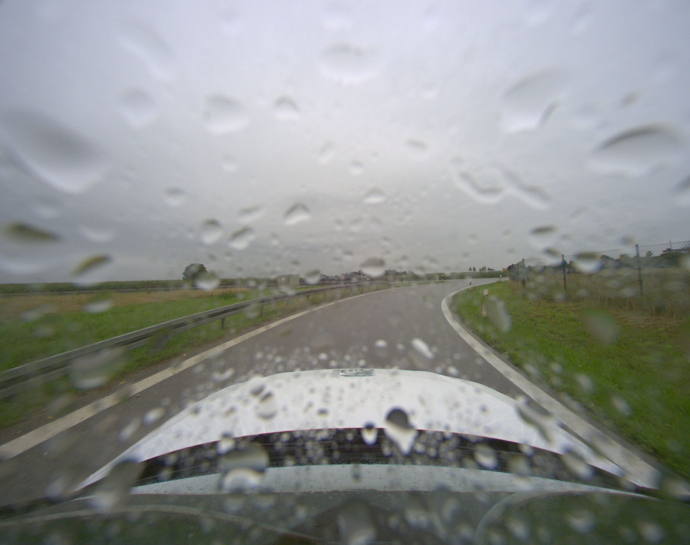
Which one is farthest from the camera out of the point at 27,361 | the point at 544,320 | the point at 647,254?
the point at 544,320

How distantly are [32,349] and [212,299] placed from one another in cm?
934

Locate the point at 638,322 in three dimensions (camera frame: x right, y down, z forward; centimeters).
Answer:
(650, 115, 582)

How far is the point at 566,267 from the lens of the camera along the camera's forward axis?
372 inches

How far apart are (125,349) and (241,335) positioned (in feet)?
7.24

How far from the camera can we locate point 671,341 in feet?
15.7

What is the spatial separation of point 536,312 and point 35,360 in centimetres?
1270

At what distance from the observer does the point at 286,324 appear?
7.34m

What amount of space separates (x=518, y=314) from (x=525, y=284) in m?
4.12

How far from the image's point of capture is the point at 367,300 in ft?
45.4

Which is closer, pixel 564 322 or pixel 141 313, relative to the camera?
pixel 564 322

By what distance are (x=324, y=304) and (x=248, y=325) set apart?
4.91 m

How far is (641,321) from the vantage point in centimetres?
580

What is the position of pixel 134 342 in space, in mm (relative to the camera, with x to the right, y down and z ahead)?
(-3688, 1200, 4411)

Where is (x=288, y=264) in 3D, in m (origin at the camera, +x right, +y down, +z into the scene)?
(-2.47, -0.25, 10.42)

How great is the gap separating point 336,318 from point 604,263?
815 centimetres

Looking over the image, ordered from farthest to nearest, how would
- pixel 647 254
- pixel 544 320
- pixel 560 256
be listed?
pixel 560 256, pixel 544 320, pixel 647 254

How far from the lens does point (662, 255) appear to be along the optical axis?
5.96 m

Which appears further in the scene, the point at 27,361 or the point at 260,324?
the point at 260,324

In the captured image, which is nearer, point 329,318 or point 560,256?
point 329,318

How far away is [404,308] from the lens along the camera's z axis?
10.7 m

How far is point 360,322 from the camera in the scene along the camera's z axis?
790cm

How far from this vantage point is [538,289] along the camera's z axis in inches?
439
